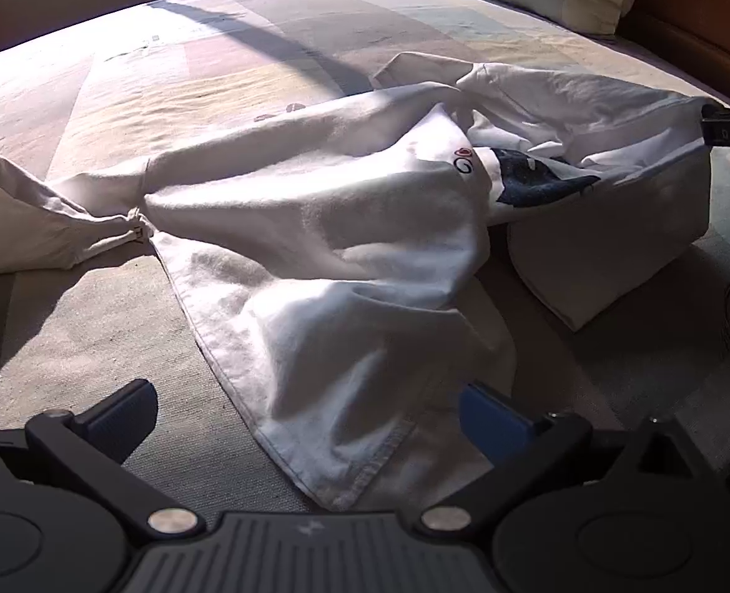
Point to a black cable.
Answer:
(728, 307)

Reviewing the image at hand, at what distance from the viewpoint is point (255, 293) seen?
0.917 feet

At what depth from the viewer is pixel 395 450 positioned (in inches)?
7.31

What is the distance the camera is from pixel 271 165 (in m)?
0.357

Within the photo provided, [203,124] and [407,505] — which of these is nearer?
[407,505]

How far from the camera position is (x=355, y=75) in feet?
1.716

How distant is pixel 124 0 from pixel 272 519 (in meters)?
2.512

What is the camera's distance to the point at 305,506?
19.7cm

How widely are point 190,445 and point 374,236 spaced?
15.1 cm

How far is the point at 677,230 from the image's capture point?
0.261 metres

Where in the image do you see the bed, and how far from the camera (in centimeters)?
(203, 60), 59.9 centimeters

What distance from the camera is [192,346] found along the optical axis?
25.4 cm

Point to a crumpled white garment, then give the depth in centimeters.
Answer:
(315, 227), 27.2 centimeters

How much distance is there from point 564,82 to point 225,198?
0.292 m

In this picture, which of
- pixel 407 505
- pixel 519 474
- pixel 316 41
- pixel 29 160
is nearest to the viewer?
pixel 519 474

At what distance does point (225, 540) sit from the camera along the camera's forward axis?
0.056 m

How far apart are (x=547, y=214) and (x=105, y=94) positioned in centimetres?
58.6

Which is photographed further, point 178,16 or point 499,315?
point 178,16

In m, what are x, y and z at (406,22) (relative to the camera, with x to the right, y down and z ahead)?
(0.083, -0.471, 0.708)

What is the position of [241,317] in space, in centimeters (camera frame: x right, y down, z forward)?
(-7.2, 1.3, 26.6)
